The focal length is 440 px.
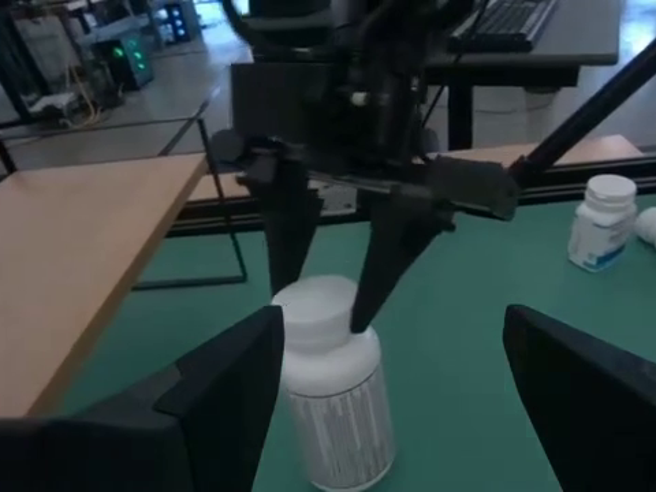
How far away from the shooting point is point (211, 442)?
2.68 inches

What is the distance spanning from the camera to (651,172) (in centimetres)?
50.3

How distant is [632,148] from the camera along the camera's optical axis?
1.859 feet

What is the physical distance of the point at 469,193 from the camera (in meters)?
0.194

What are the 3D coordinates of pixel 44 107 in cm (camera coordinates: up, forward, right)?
(109.7, 362.6, -223.6)

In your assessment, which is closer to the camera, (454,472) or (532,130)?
(454,472)

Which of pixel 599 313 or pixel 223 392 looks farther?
pixel 599 313

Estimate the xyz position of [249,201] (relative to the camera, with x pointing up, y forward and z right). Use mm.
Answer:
(58, 585, -101)

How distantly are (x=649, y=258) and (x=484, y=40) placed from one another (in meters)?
0.556

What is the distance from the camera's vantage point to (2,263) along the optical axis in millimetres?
306

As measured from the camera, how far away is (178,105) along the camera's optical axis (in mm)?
3697

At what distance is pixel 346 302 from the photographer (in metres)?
0.243

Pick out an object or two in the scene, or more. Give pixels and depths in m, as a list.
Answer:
- white medicine bottle (330, 390): 0.242 m

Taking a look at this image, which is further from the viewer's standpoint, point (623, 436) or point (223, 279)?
point (223, 279)

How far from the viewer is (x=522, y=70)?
2.552 ft

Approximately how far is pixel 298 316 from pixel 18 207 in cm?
28.4

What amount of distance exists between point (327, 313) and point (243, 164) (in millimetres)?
100

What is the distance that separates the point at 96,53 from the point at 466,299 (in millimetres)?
4369
